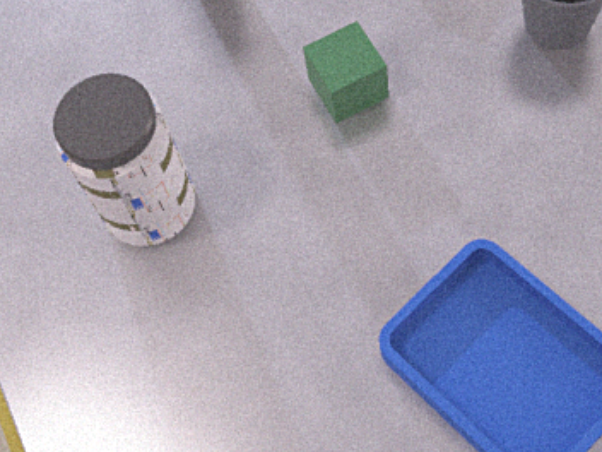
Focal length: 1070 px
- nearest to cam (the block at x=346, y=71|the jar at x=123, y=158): jar
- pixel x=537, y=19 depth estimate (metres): 0.855
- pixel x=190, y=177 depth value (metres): 0.880
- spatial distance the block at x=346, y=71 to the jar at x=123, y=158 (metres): 0.213
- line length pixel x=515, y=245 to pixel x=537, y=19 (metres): 0.184
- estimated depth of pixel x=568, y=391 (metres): 0.779
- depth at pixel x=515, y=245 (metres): 0.828
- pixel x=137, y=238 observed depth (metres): 0.839
